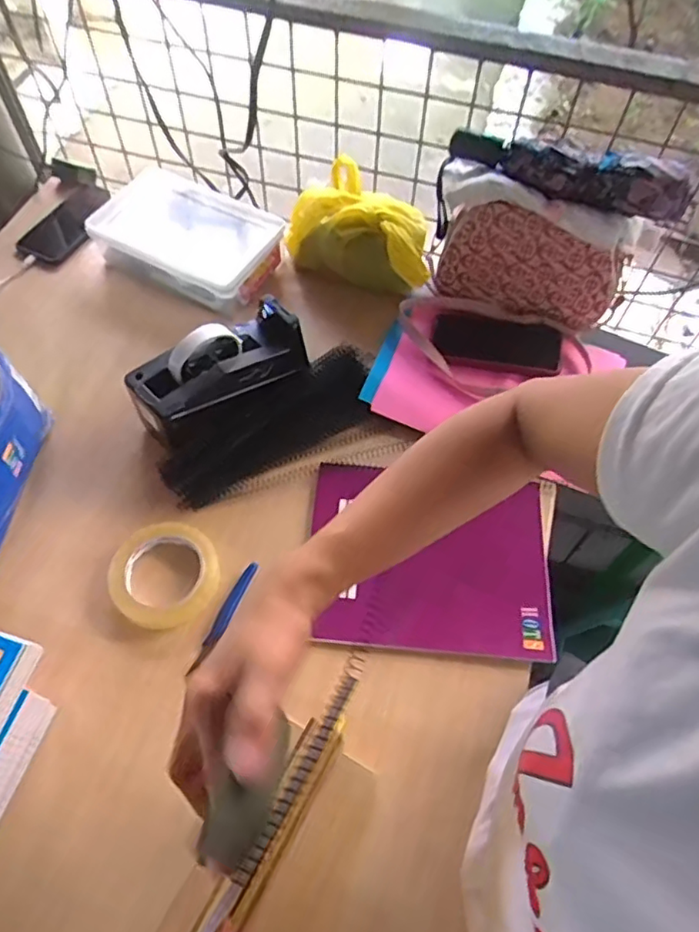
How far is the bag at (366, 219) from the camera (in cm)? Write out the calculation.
Endpoints: (286, 232), (428, 277)
Actual size ~ 19.2 cm
Size in the image = sqrt((428 - 286)**2 + (277 - 232)**2) = 149 px
Focal length ~ 610 px
Distance = focal length * actual size / size in the image = 610 * 19.2 / 149 = 78.6 cm
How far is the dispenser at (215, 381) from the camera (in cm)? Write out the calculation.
Endpoints: (139, 416), (299, 320)
Actual size ~ 20.8 cm
Size in the image = sqrt((299 - 139)**2 + (416 - 320)**2) = 187 px
Distance = focal length * actual size / size in the image = 610 * 20.8 / 187 = 67.9 cm
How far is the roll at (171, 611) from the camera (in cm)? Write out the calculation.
Endpoints: (106, 576), (221, 576)
Actual size ~ 11.5 cm
Size in the image = 221 - 106 = 115 px
Distance = focal length * actual size / size in the image = 610 * 11.5 / 115 = 61.0 cm
